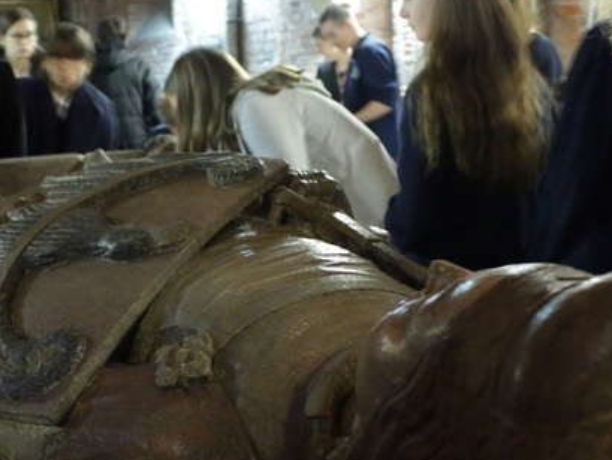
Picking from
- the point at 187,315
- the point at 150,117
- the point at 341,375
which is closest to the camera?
the point at 341,375

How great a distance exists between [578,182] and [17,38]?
4185 mm

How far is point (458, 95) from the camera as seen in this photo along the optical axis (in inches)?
92.8

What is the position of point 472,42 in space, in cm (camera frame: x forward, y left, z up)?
(238, -37, 42)

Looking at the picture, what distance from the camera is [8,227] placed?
2.23m

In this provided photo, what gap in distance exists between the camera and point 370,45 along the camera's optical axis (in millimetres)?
5240

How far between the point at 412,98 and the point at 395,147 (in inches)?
93.6

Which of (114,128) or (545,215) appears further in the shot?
(114,128)

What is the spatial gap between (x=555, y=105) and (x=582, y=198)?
0.88 m

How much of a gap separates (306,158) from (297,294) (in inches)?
63.9

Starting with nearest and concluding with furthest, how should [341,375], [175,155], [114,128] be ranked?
[341,375] → [175,155] → [114,128]

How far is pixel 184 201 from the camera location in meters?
2.10

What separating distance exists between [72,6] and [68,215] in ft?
38.7

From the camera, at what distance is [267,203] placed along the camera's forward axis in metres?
2.19

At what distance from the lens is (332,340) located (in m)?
1.54

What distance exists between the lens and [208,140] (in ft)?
11.0

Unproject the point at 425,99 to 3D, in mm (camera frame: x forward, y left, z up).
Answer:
(2381, -269, 294)

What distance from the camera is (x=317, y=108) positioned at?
3.26 m

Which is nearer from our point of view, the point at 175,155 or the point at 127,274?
the point at 127,274

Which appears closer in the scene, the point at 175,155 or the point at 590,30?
the point at 590,30

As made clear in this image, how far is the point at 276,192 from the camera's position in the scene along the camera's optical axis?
2178 mm

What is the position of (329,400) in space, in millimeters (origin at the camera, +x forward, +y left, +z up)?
(1380, -31, -225)

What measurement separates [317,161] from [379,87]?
1888 mm
